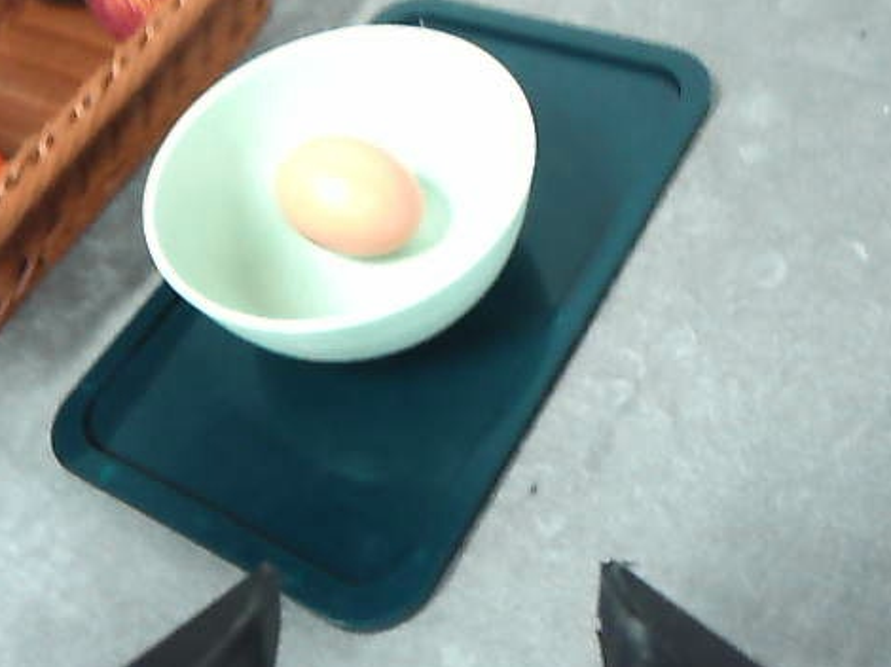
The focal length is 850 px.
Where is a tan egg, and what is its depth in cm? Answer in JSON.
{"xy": [353, 196], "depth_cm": 30.4}
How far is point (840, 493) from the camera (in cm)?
26.6
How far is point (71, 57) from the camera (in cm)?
42.8
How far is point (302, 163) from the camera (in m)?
0.311
